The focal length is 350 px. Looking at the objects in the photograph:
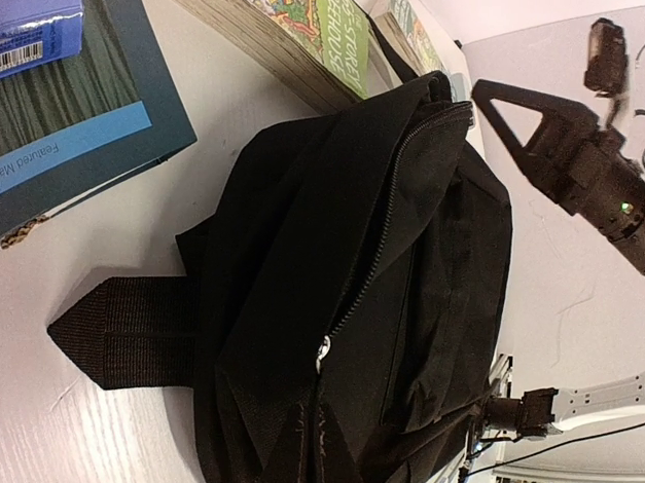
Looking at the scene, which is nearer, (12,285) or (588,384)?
(12,285)

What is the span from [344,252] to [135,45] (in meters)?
0.113

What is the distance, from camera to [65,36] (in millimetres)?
77

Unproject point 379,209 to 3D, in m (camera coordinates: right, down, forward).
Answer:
(0.019, -0.011, 0.118)

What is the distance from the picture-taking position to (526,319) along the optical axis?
670 millimetres

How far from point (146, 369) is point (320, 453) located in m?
0.109

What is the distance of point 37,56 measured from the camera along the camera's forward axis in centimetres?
7.4

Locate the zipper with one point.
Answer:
(391, 199)

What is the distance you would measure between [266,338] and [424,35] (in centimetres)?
47.2

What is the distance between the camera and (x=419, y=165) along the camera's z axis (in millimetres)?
150

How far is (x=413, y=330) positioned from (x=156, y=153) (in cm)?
24.0

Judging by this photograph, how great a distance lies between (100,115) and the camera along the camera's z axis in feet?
0.328

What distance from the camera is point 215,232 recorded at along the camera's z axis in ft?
0.468

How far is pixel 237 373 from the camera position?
11.3cm

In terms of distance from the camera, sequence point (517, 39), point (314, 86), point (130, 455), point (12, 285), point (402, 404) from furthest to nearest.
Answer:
point (517, 39)
point (402, 404)
point (314, 86)
point (130, 455)
point (12, 285)

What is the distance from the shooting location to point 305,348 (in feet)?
0.337

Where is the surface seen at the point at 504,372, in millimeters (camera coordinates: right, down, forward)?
(404, 290, 669)

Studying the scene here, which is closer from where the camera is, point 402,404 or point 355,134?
point 355,134
